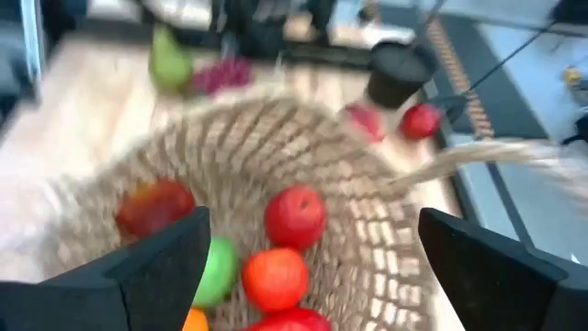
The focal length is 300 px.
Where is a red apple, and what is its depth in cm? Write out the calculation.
Pixel: (419, 124)
Edge pixels: (401, 121), (438, 121)
Apparent size = 438 - 401 = 37 px
Actual size ≈ 6.5 cm
Depth = focal length * actual size / apparent size = 300 * 6.5 / 37 = 52.7 cm
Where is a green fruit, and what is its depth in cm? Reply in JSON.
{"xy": [219, 277], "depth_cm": 29.9}
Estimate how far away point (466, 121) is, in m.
0.615
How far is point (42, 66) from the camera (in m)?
0.517
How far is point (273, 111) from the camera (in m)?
0.316
